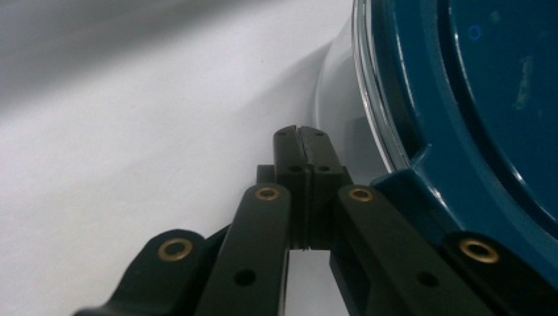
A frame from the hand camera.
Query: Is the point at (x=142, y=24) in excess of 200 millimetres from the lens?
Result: No
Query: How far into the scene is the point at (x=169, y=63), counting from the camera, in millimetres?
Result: 124 millimetres
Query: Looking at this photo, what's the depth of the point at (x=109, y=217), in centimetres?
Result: 10.4 centimetres
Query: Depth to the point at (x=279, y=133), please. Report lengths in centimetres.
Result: 10.9 centimetres
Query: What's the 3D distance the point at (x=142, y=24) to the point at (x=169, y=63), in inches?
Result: 0.8 inches
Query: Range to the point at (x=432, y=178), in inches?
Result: 2.8 inches
